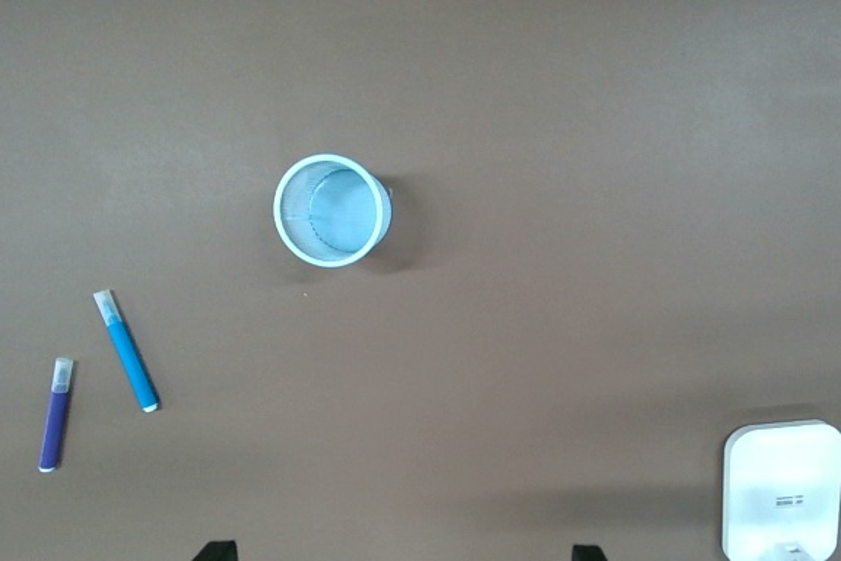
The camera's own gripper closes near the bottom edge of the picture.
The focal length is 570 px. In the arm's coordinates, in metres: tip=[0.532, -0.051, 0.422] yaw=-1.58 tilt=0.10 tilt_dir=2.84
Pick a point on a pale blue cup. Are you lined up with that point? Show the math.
Pale blue cup: at (333, 208)
Where the gripper would land: (445, 325)
Gap right in the picture ≈ -0.108 m
Gap up in the picture ≈ 0.118 m
Picture right, in the arm's axes = (cos(yaw), sin(yaw)) = (cos(-1.58), sin(-1.58)) = (-0.009, -1.000)
Picture up, in the arm's axes = (-sin(yaw), cos(yaw)) = (1.000, -0.009)
Move = gap right × picture right + gap up × picture up = -0.108 × (-0.009, -1.000) + 0.118 × (1.000, -0.009) = (0.119, 0.107) m
Target = tip + move = (0.532, -0.051) + (0.119, 0.107) = (0.651, 0.056) m
Distance to move = √(0.119² + 0.107²) = 0.160 m
Lined up (within 0.02 m)? 0.160 ≥ 0.02, so no
